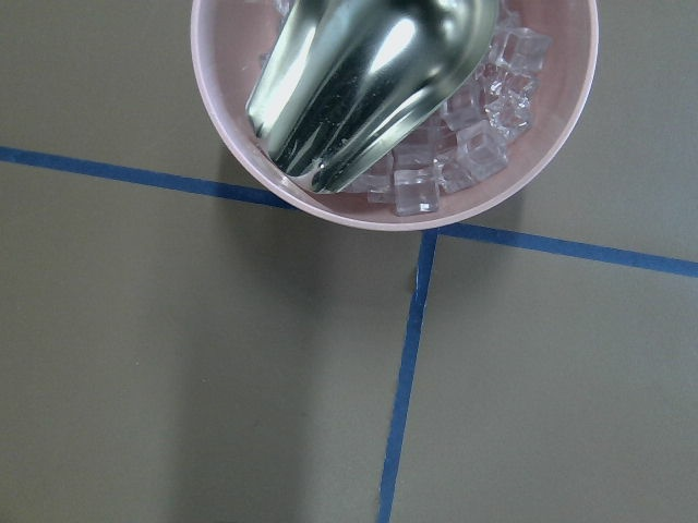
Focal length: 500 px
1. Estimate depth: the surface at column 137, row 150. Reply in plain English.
It's roughly 345 mm from the lens.
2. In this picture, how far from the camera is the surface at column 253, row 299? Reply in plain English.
Approximately 341 mm.
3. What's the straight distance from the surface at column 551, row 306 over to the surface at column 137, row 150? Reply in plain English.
Roughly 299 mm.
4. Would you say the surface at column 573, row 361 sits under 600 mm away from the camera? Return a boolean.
True
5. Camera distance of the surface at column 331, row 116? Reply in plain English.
Approximately 276 mm.
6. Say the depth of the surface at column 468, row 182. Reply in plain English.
Approximately 295 mm.
